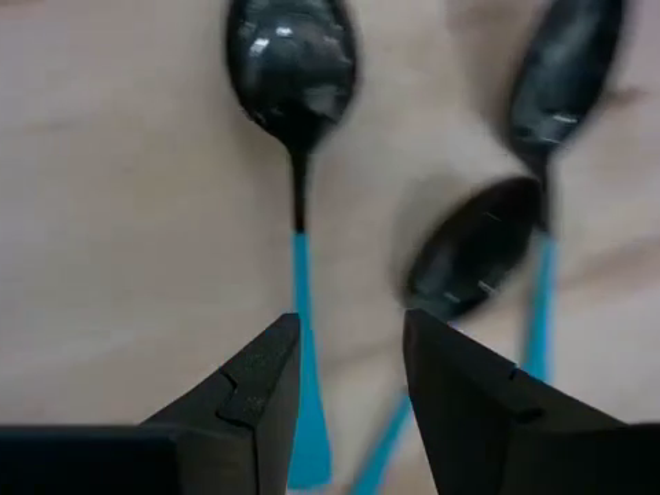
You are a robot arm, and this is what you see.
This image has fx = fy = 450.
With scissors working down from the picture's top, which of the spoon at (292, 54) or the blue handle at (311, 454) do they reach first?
the spoon
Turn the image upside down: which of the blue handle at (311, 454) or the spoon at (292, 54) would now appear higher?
the blue handle
